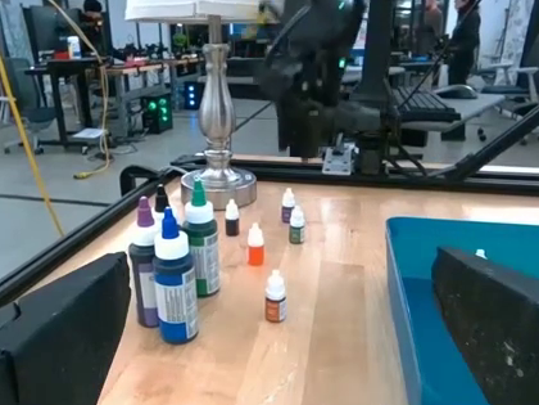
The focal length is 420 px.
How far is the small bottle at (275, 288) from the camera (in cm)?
38.0
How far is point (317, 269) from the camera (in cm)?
46.4
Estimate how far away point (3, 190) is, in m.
3.077
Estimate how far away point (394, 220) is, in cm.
42.4
